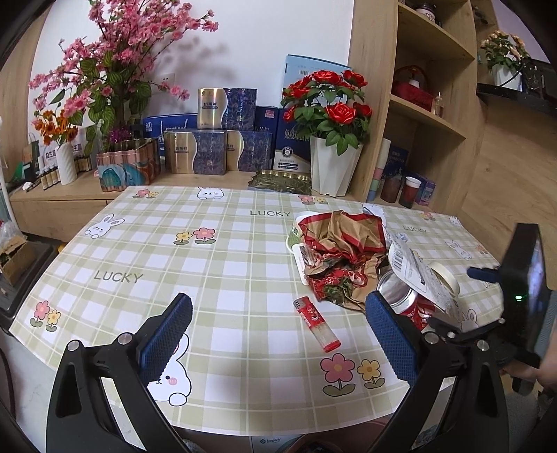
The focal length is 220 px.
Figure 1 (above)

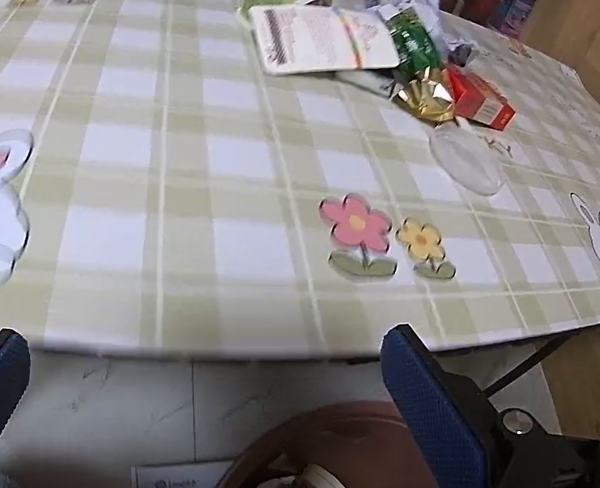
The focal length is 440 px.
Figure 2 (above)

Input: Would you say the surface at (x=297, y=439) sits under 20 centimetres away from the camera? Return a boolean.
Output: False
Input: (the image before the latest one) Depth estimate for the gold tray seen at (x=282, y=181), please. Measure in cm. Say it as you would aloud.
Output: Seventy-six centimetres.
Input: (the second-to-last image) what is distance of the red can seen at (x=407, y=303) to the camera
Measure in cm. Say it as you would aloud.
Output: Nineteen centimetres.
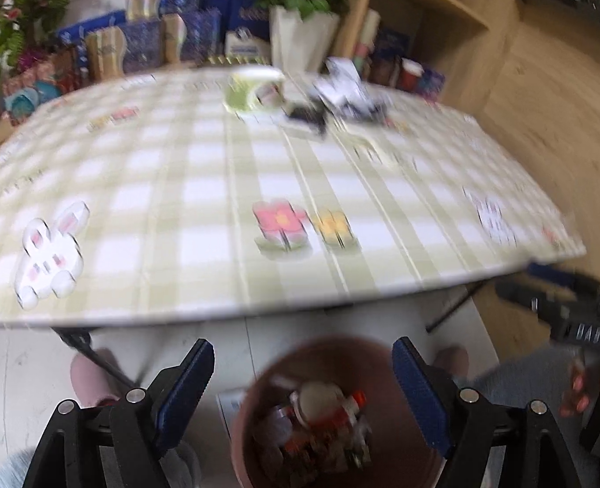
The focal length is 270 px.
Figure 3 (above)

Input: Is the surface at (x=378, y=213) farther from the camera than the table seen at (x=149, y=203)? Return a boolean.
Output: True
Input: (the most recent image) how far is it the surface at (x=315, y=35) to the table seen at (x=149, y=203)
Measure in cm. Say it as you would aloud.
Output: Fifty-nine centimetres.
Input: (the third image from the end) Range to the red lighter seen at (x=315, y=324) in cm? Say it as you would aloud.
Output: Twenty-four centimetres.
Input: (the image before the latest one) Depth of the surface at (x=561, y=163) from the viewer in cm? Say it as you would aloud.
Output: Forty centimetres.
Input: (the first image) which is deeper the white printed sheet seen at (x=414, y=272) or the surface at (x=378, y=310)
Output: The white printed sheet seen at (x=414, y=272).
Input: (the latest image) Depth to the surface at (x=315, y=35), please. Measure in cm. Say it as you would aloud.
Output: Fifty-one centimetres.
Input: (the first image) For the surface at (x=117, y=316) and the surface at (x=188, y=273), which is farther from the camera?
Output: The surface at (x=188, y=273).
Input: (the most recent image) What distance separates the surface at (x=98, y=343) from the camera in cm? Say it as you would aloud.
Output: Fifty-two centimetres.
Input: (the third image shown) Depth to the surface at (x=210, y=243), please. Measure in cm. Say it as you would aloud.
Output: Eighteen centimetres.
